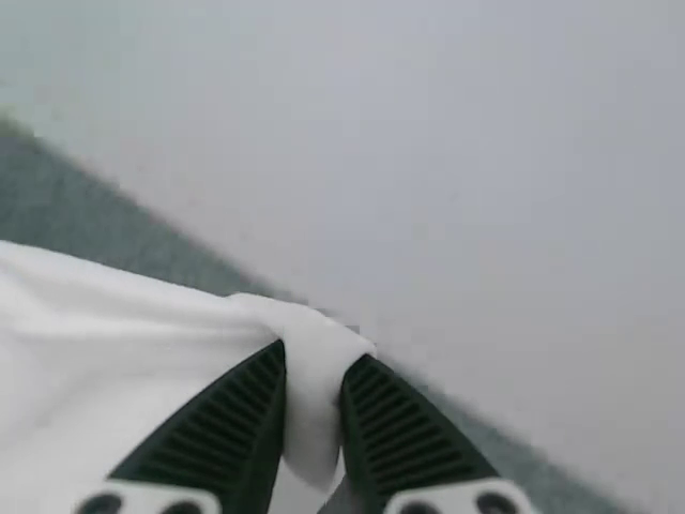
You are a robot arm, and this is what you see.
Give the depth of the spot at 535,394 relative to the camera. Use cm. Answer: 35.8 centimetres.
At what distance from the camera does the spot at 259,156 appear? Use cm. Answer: 28.4 centimetres.
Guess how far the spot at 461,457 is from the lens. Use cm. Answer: 8.6 centimetres.
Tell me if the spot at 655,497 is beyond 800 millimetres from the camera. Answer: No.
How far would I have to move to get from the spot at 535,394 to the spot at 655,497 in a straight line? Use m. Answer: 0.164 metres.
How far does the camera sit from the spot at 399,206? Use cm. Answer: 28.0 centimetres.
